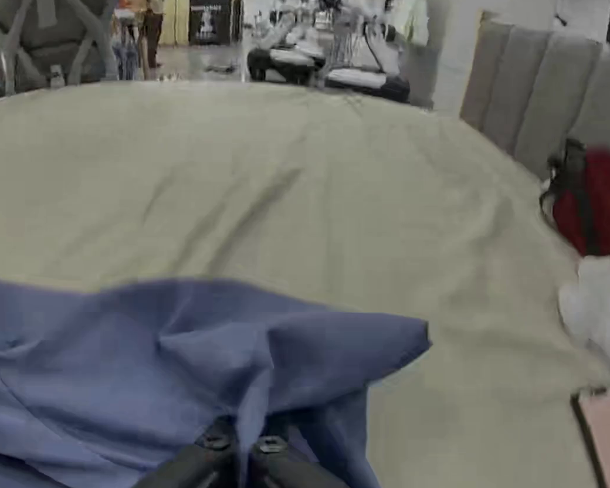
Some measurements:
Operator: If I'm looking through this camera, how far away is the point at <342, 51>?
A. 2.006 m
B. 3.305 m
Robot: B. 3.305 m
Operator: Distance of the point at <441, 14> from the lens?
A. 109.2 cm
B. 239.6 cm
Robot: B. 239.6 cm
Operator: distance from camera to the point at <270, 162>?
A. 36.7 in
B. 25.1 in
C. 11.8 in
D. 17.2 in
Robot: D. 17.2 in
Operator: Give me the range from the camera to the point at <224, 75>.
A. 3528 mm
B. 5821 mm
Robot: A. 3528 mm
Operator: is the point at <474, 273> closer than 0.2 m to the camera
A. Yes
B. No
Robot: B. No
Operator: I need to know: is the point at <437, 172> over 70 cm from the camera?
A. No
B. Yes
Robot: A. No
